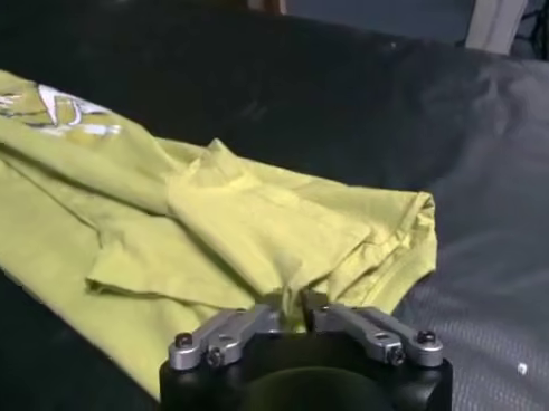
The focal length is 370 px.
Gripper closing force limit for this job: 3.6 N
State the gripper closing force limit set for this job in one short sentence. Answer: The gripper closing force limit is 3.6 N.
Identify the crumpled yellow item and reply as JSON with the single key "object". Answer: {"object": "shirt"}
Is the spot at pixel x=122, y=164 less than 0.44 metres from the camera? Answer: Yes.
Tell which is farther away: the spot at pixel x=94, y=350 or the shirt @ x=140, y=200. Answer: The shirt @ x=140, y=200.
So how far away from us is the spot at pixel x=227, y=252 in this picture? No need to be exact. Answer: About 0.26 metres.
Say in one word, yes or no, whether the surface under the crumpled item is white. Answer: No
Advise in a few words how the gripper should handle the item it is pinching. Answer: Pinch firmly and lift slowly.
